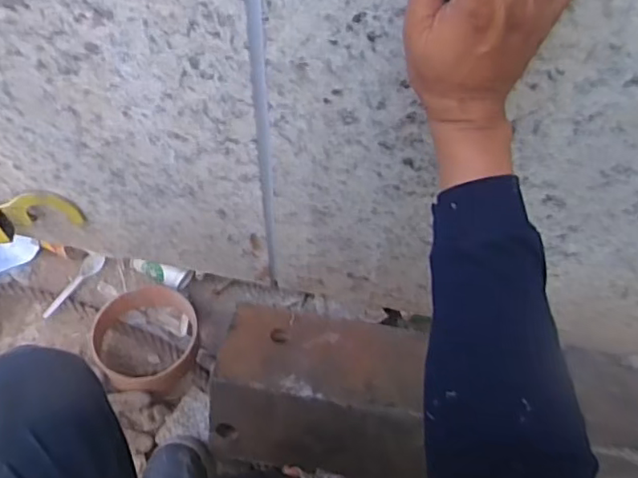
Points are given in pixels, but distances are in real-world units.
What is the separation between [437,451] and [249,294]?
0.647 metres

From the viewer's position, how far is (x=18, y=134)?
0.668 m

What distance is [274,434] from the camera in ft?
2.563

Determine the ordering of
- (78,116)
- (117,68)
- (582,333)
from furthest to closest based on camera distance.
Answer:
1. (582,333)
2. (78,116)
3. (117,68)

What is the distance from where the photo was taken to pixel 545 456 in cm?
36.1

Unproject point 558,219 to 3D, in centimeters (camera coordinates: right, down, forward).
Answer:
(24.4, -2.0, 61.3)

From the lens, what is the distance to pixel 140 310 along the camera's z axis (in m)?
0.991

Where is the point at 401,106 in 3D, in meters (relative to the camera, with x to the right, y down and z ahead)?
(0.071, -0.114, 0.510)

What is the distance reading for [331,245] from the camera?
0.755 meters

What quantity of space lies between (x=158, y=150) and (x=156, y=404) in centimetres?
43.5

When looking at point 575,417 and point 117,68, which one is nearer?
point 575,417

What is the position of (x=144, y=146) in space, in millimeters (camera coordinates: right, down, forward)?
(-190, -101, 640)

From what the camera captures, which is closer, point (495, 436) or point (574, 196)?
point (495, 436)

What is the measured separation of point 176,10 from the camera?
1.515 feet

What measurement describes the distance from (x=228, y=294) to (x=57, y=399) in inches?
21.53

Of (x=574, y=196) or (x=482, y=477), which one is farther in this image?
(x=574, y=196)

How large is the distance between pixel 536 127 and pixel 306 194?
25.7cm

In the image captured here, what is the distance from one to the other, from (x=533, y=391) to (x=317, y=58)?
0.972ft

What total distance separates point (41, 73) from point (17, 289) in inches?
22.07

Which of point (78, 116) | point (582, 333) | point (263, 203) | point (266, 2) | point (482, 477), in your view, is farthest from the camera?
point (582, 333)

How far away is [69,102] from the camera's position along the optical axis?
1.959ft

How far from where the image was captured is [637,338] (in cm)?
81.7

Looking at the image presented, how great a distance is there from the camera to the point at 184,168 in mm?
661
